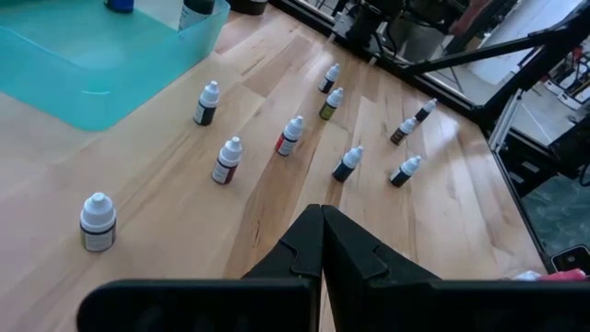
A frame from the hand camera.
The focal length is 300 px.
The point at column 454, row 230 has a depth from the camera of 37.3 centimetres.
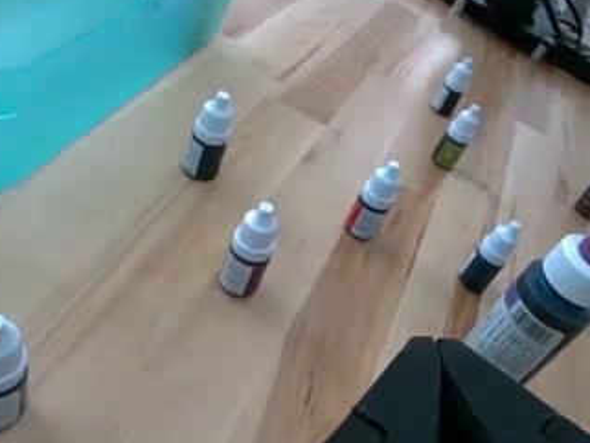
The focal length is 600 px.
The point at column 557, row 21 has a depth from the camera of 66.6 centimetres.
